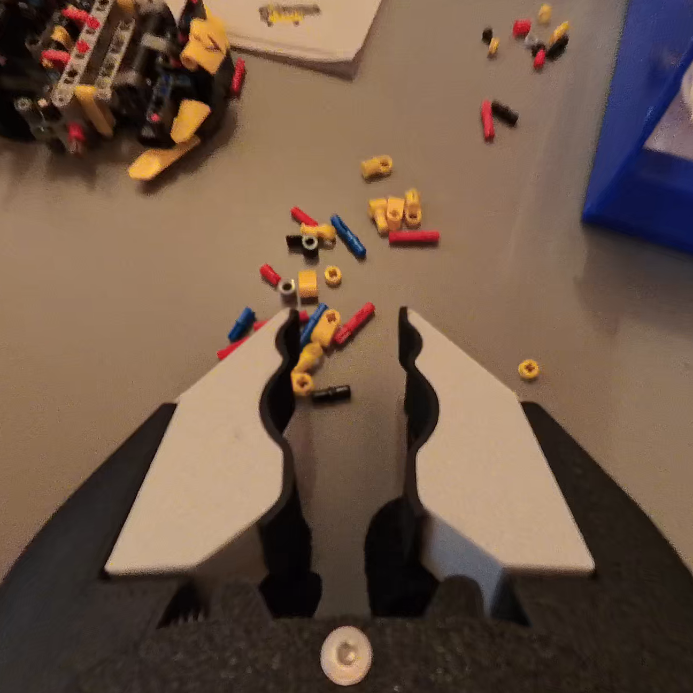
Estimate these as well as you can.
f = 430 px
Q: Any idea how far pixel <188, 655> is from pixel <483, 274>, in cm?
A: 18.6 cm
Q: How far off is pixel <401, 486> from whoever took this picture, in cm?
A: 16.5 cm
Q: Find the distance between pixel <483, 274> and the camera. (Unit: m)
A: 0.200 m
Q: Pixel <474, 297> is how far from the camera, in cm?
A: 19.6 cm
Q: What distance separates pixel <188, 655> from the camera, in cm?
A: 4.9 cm
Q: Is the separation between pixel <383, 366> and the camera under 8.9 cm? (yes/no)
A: No
